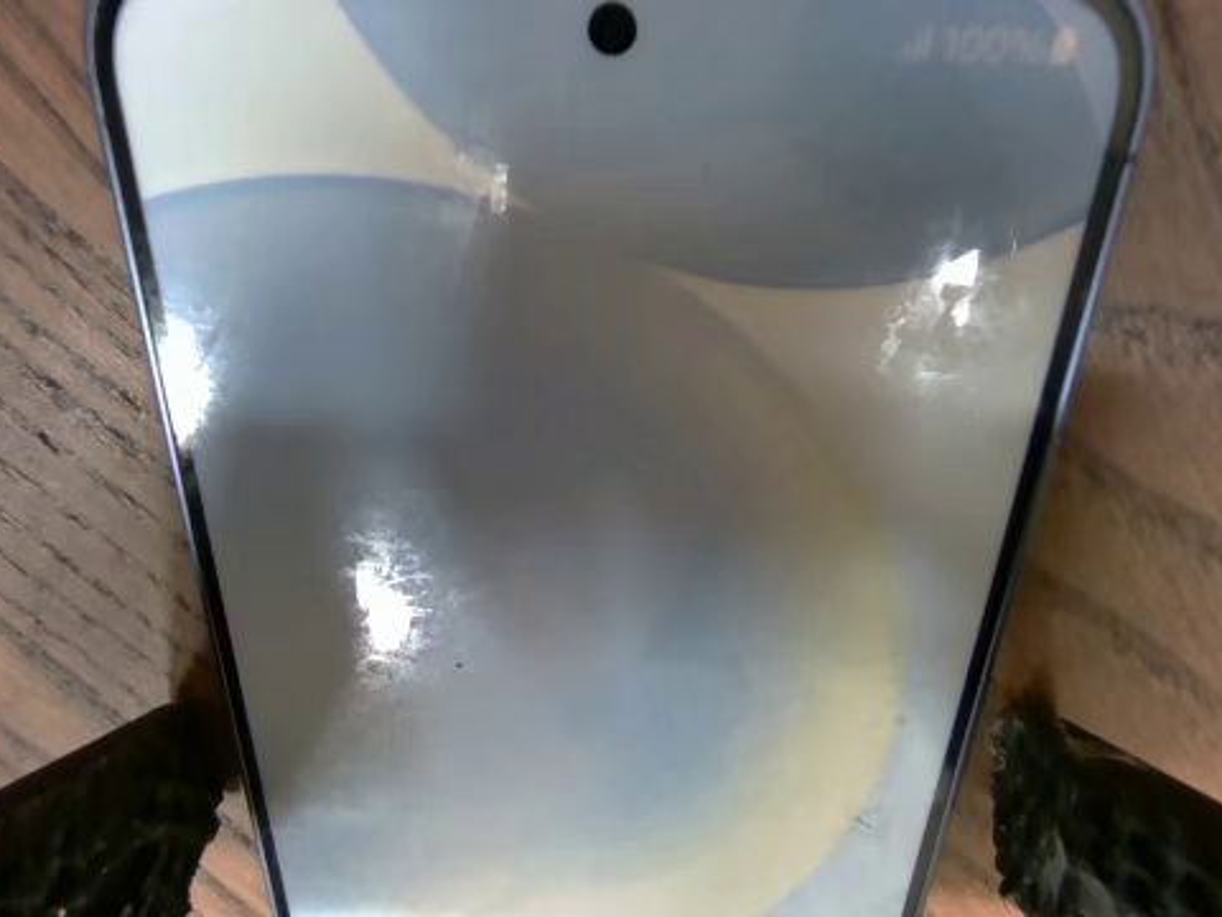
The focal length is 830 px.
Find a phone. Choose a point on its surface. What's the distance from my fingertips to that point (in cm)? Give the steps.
Where the fingertips would meet: at (610, 752), depth ≈ 9.5 cm
Phone: at (619, 276), depth ≈ 6.5 cm
Forward = object depth - fingertip depth = 6.5 - 9.5 = -3.0 cm
Right of the fingertips ≈ 0.1 cm
Down from the fingertips ≈ -4.8 cm
Straight-line distance = √(forward² + right² + down²) = √((-3.0)² + 0.1² + (-4.8)²) = 5.7 cm
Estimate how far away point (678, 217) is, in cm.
6.3
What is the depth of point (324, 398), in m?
0.070
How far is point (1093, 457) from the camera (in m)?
0.079
